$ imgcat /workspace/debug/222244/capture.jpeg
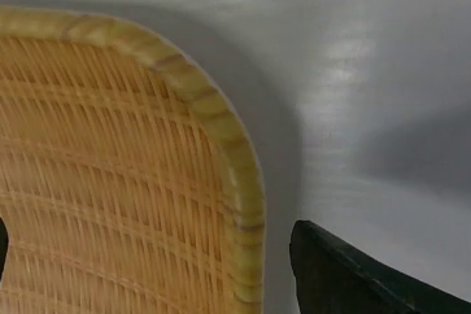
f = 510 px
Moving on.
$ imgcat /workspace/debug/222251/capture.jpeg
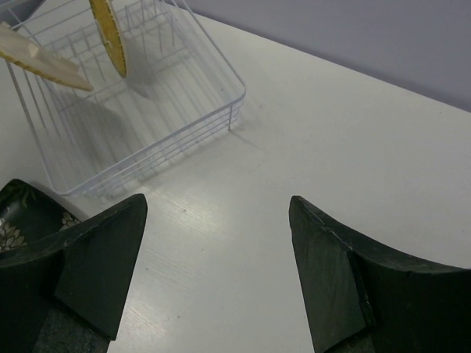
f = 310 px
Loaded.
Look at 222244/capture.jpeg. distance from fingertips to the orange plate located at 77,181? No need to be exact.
84 millimeters

